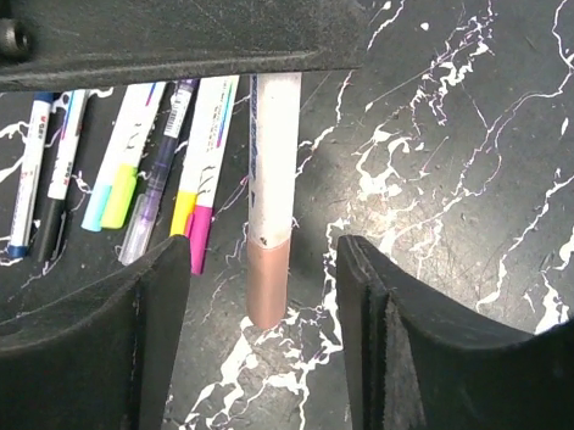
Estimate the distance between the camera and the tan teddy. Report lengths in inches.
I can't tell, because I don't see any tan teddy.
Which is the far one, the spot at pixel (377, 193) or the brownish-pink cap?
the spot at pixel (377, 193)
